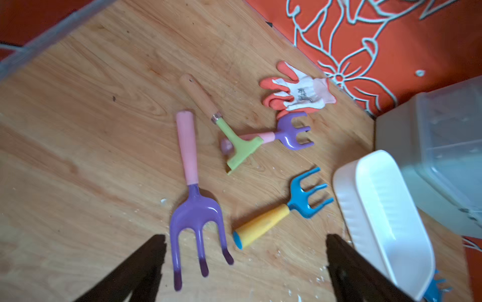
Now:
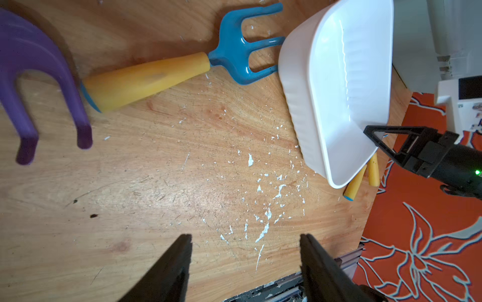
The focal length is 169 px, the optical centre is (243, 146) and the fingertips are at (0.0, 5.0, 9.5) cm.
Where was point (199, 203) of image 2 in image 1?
out of view
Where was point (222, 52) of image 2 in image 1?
[293, 200]
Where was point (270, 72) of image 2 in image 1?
[322, 206]
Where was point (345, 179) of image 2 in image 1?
out of view
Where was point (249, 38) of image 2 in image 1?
[305, 189]
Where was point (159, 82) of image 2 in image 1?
[267, 226]
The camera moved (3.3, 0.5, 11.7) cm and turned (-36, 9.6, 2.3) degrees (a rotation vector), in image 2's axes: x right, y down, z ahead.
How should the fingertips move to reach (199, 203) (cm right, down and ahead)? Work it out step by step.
Same point in image 1: out of view, so can't triangulate
Depth by eye ≈ 21.7 cm
Right of the camera ≈ -5.6 cm
Down from the camera ≈ 6.9 cm
Offset = (right, down, depth) − fingertips = (-5.6, 6.9, 21.7) − (0.0, 5.0, 9.5) = (-5.6, 1.9, 12.2) cm
Between the fingers? no
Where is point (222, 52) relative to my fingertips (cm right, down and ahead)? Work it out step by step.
Same point in image 1: (293, 200)
Lens distortion: small, but non-square pixels can throw off triangulation
Depth by eye ≈ 18.1 cm
Right of the camera ≈ -2.3 cm
Down from the camera ≈ -9.3 cm
Offset = (right, down, depth) − fingertips = (-2.3, -9.3, 18.1) − (0.0, 5.0, 9.5) = (-2.3, -14.3, 8.6) cm
Between the fingers? no
